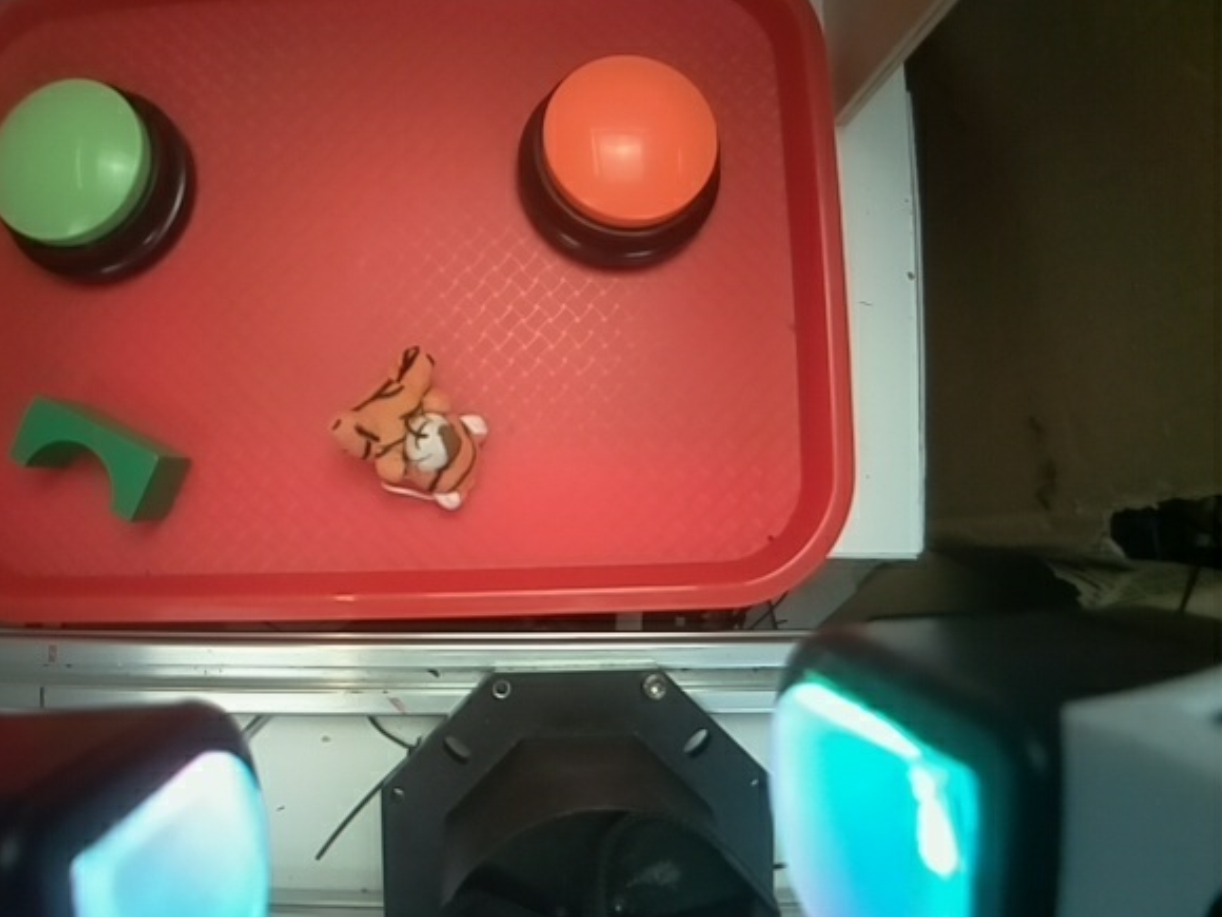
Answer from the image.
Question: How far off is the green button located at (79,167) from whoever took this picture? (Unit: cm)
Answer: The green button located at (79,167) sits about 26.0 centimeters away.

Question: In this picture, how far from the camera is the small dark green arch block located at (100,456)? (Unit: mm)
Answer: About 287 millimeters.

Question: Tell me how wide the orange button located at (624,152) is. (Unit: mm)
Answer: I'd put it at 70 millimeters.

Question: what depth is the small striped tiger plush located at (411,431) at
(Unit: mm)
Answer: 260 millimeters from the camera.

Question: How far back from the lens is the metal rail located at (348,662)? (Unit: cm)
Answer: Estimated at 28.1 centimeters.

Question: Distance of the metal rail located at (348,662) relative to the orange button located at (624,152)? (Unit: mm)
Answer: Estimated: 228 millimeters.

